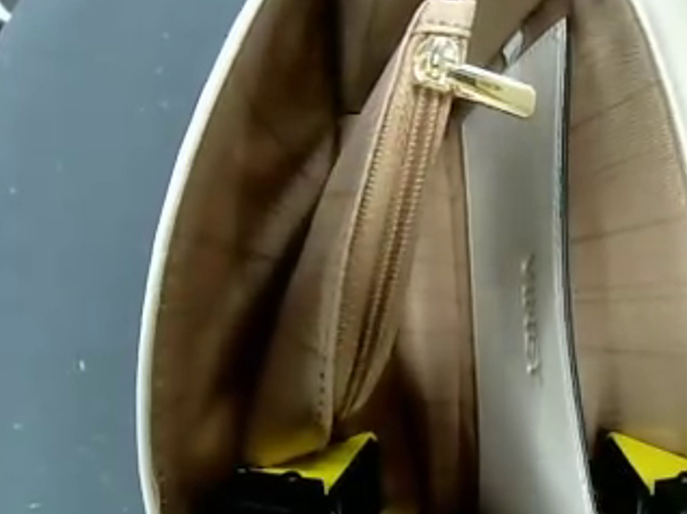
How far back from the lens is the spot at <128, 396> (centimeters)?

18.0 cm

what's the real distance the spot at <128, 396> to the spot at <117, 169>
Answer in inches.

3.9 in

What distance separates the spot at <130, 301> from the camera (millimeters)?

186 mm

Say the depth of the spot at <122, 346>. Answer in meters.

0.183 m

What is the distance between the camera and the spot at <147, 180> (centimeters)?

19.3 cm

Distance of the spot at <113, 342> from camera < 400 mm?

Yep

